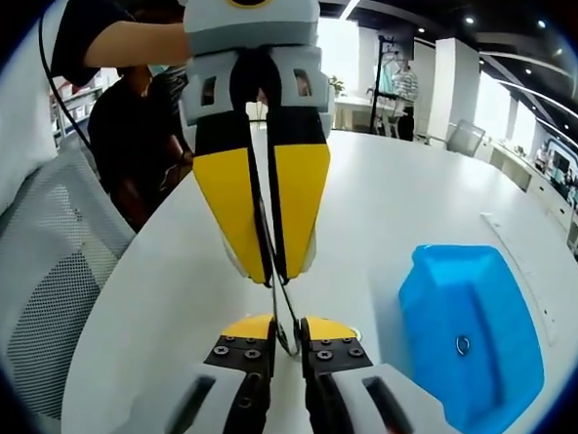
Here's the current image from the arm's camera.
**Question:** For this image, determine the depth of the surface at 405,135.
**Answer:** 198.1 centimetres

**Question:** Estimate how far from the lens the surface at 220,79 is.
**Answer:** 8.3 centimetres

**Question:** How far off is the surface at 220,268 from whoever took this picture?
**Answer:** 18.8 centimetres

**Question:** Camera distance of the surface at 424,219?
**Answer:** 25.4 centimetres

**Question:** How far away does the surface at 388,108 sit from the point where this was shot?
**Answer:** 164.7 centimetres

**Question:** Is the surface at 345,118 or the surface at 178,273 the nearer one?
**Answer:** the surface at 178,273

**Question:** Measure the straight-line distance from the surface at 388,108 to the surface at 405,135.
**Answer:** 52.0 centimetres

